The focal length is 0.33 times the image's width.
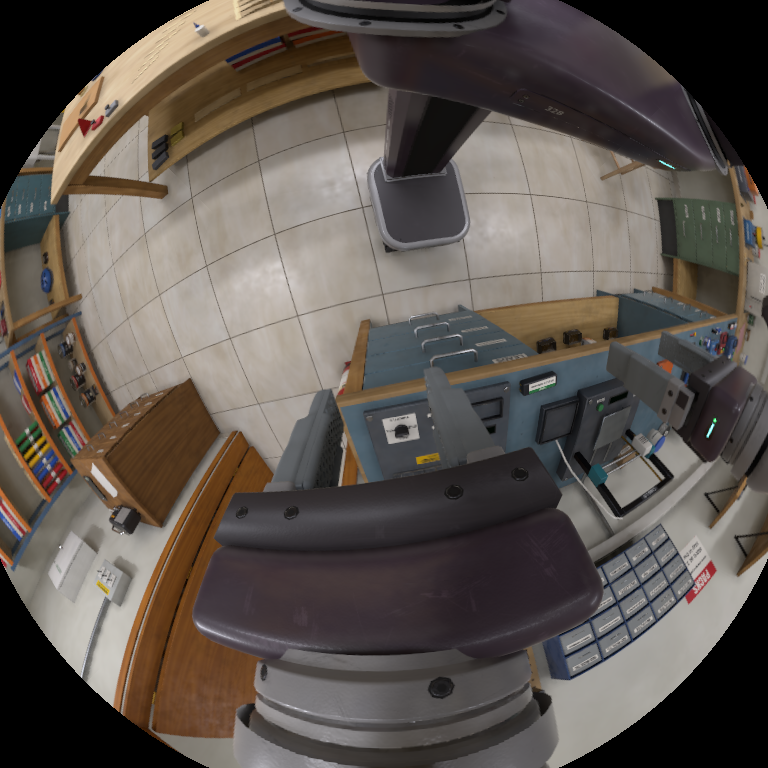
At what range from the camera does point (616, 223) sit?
38.76 inches

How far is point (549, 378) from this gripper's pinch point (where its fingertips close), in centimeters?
52.8

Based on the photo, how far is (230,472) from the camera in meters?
1.432

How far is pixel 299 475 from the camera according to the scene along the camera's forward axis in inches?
3.43

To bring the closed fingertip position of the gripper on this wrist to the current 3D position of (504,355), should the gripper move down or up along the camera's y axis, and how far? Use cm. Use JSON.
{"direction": "up", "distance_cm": 8.6}

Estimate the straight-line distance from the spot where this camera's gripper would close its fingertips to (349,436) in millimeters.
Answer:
465

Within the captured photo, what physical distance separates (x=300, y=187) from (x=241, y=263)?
1.722 ft

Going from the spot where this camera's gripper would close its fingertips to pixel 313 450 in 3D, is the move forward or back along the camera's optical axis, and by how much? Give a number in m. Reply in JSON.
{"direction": "back", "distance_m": 0.053}

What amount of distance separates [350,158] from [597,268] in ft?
5.474

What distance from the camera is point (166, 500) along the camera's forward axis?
992 mm

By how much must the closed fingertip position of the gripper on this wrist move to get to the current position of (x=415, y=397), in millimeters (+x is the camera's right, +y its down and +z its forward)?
(70, 21, 396)

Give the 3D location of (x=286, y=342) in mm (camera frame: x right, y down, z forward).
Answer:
(-563, -240, 1383)

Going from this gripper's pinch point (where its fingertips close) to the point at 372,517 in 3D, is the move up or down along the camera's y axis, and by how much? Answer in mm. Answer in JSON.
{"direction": "down", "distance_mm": 23}

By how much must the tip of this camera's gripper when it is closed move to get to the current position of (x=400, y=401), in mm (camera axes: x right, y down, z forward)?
(37, 29, 400)

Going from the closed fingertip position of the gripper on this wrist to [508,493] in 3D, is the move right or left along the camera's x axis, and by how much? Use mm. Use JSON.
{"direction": "right", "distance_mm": 31}

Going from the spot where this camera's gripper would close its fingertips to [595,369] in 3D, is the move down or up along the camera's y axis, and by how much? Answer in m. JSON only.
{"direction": "up", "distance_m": 0.049}

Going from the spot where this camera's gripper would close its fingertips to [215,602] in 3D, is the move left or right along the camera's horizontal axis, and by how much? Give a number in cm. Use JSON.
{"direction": "left", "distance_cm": 3.8}

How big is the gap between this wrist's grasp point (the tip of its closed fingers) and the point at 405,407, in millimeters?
394

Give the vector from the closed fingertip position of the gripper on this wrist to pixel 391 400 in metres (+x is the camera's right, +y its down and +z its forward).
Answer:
(0.018, 0.027, 0.398)

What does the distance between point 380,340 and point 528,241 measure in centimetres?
107.1
